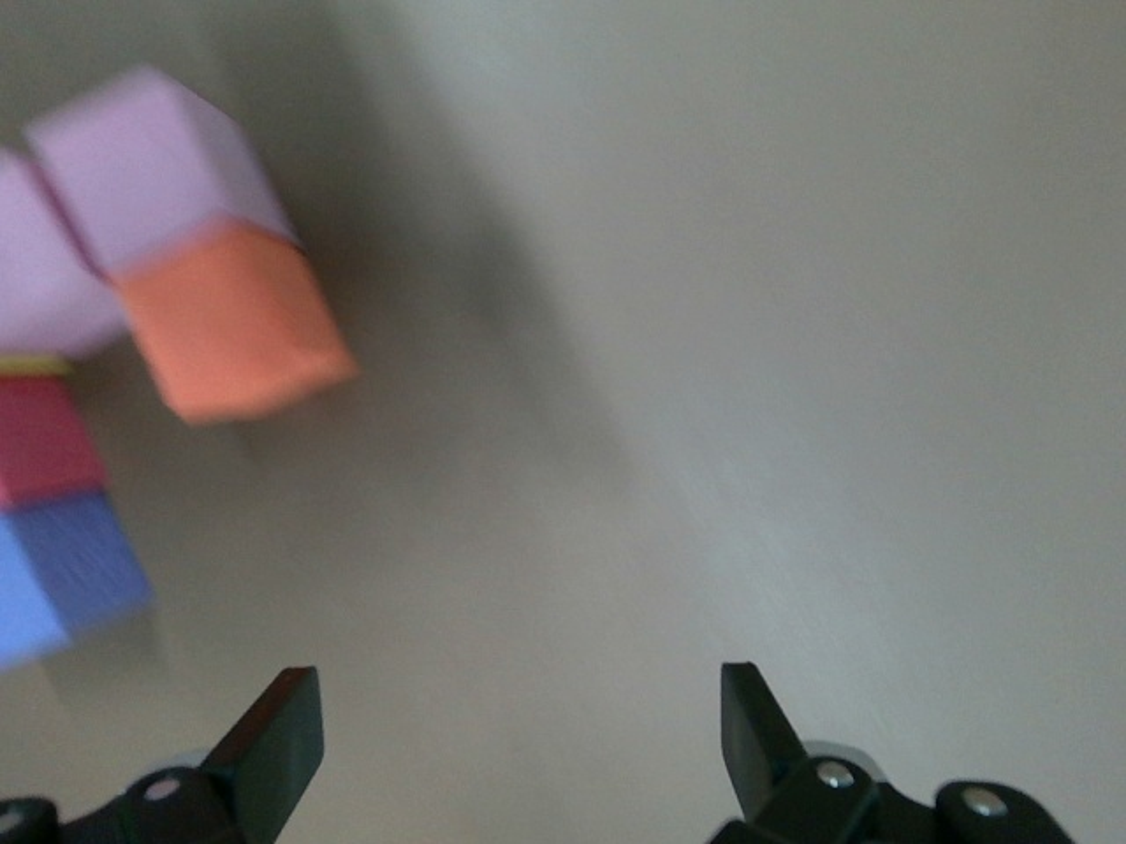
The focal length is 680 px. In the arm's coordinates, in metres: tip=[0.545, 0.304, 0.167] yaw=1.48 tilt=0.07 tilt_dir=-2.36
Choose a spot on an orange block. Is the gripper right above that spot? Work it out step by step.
Orange block: pixel (236, 334)
Where the gripper would land: (561, 523)
Error right in the image: about -0.123 m
Error up in the image: about 0.090 m
Image right, in the arm's axes = (cos(yaw), sin(yaw)) = (cos(1.48), sin(1.48)) = (0.091, 0.996)
Image up, in the arm's axes = (-sin(yaw), cos(yaw)) = (-0.996, 0.091)
Move = error right * image right + error up * image up = -0.123 * (0.091, 0.996) + 0.090 * (-0.996, 0.091) = (-0.101, -0.114) m
New position = tip + move = (0.545, 0.304) + (-0.101, -0.114) = (0.444, 0.190) m
Length of the move = sqrt((-0.101)^2 + (-0.114)^2) = 0.152 m
Lined up (within 0.02 m)? 0.152 >= 0.02, so no
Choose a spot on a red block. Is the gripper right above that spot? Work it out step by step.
Red block: pixel (48, 458)
Where the gripper would land: (561, 523)
Error right in the image: about -0.237 m
Error up in the image: about 0.038 m
Image right, in the arm's axes = (cos(yaw), sin(yaw)) = (cos(1.48), sin(1.48)) = (0.091, 0.996)
Image up, in the arm's axes = (-sin(yaw), cos(yaw)) = (-0.996, 0.091)
Move = error right * image right + error up * image up = -0.237 * (0.091, 0.996) + 0.038 * (-0.996, 0.091) = (-0.059, -0.233) m
New position = tip + move = (0.545, 0.304) + (-0.059, -0.233) = (0.486, 0.071) m
Length of the move = sqrt((-0.059)^2 + (-0.233)^2) = 0.240 m
Lined up (within 0.02 m)? 0.240 >= 0.02, so no
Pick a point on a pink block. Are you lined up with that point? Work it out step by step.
Pink block: pixel (146, 162)
Where the gripper would land: (561, 523)
Error right in the image: about -0.159 m
Error up in the image: about 0.159 m
Image right, in the arm's axes = (cos(yaw), sin(yaw)) = (cos(1.48), sin(1.48)) = (0.091, 0.996)
Image up, in the arm's axes = (-sin(yaw), cos(yaw)) = (-0.996, 0.091)
Move = error right * image right + error up * image up = -0.159 * (0.091, 0.996) + 0.159 * (-0.996, 0.091) = (-0.173, -0.144) m
New position = tip + move = (0.545, 0.304) + (-0.173, -0.144) = (0.372, 0.160) m
Length of the move = sqrt((-0.173)^2 + (-0.144)^2) = 0.225 m
Lined up (within 0.02 m)? 0.225 >= 0.02, so no
